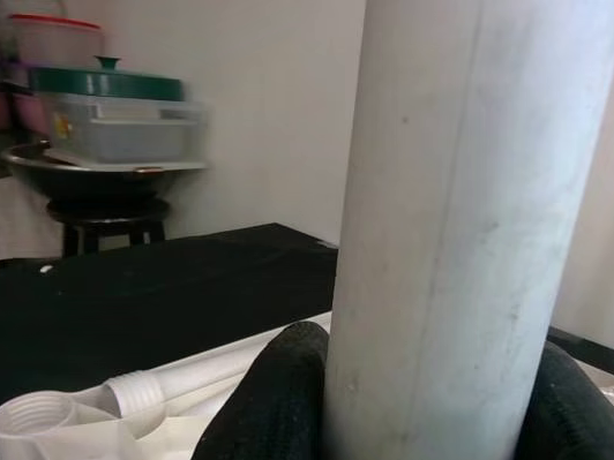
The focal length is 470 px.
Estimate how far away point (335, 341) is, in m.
0.068
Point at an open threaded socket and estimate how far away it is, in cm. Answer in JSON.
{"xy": [35, 415], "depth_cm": 32.2}
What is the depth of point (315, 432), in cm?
6.9
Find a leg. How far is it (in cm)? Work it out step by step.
Location: (466, 253)
Edge pixels: (338, 261), (559, 285)
Size in pixels = √((559 − 338)² + (285 − 261)²) = 222 px
Actual size ≈ 2.9 cm
Distance = focal length × actual size ÷ size in pixels = 470 × 2.9 ÷ 222 = 6.1 cm
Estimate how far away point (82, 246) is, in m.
0.840
